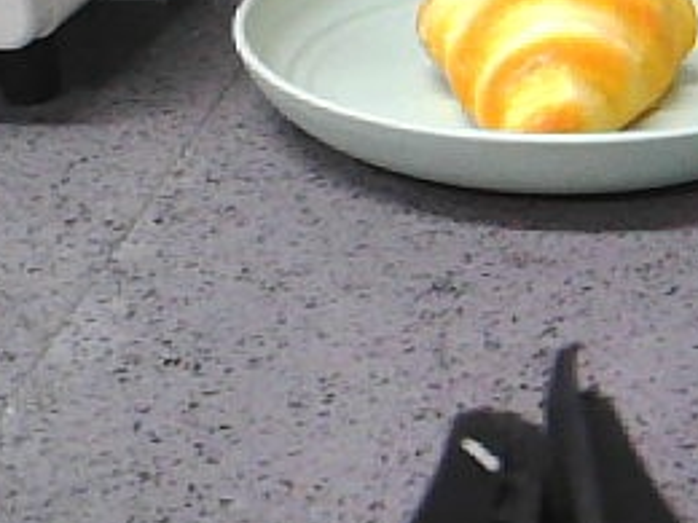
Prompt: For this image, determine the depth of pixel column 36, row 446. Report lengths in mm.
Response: 274 mm

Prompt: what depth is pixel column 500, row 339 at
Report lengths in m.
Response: 0.292 m

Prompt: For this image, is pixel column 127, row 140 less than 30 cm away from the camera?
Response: no

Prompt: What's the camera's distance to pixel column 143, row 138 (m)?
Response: 0.398 m

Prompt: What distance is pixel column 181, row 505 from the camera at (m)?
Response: 0.255 m

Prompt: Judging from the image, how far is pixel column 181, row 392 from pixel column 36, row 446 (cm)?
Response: 3.0 cm

